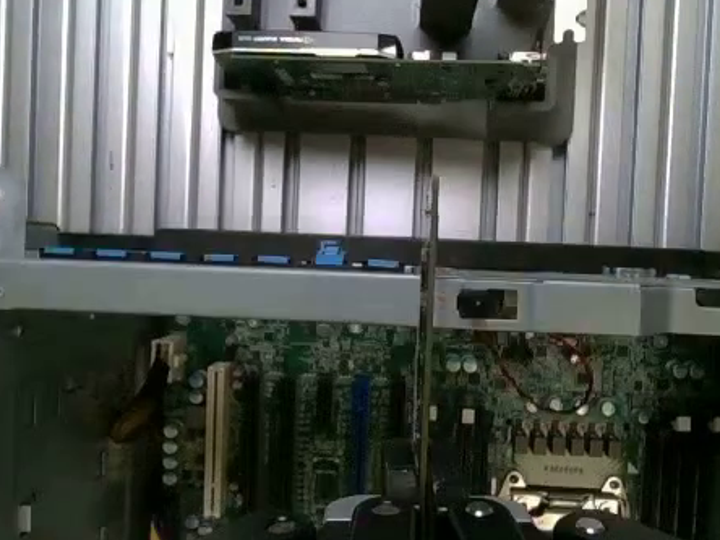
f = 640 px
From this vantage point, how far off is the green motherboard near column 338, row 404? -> Roughly 366 millimeters
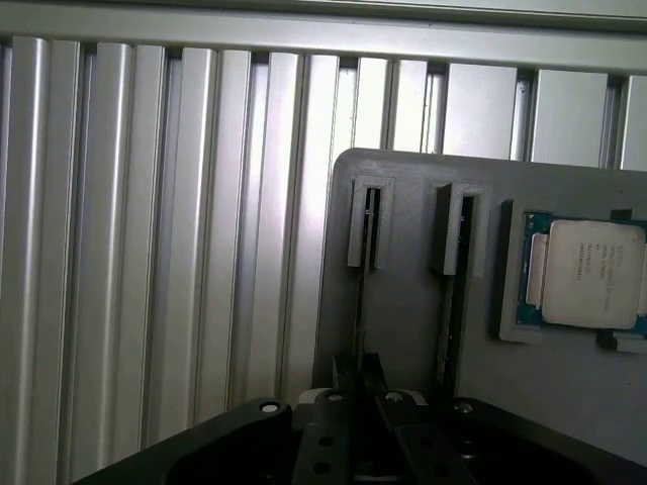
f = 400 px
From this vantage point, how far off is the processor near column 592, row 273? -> Roughly 154 millimeters
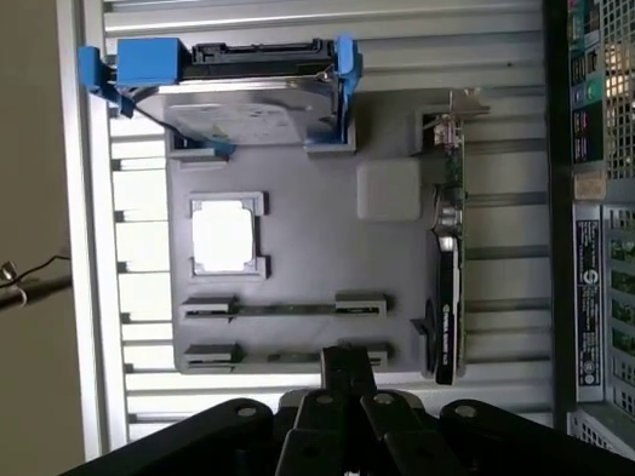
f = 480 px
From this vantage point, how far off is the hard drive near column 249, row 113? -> Roughly 243 millimeters
